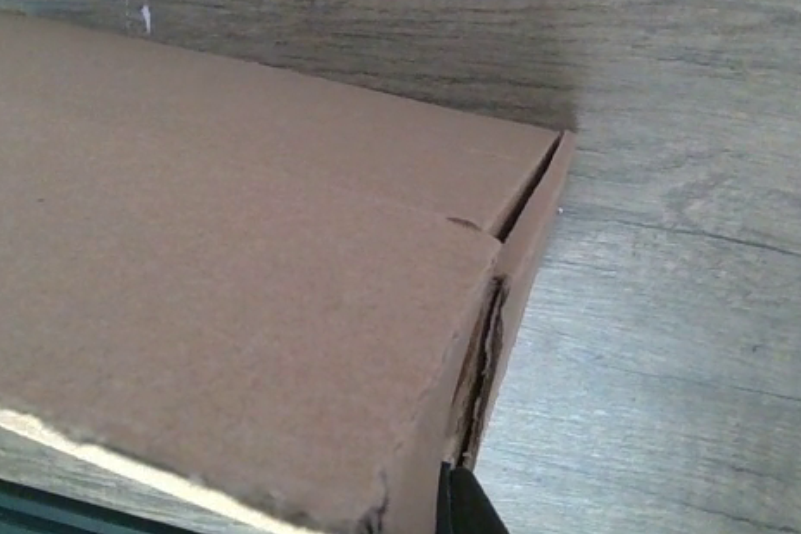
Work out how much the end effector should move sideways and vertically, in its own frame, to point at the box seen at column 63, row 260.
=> left 5.8cm; up 2.7cm
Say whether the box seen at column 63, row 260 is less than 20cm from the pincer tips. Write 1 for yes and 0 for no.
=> 1
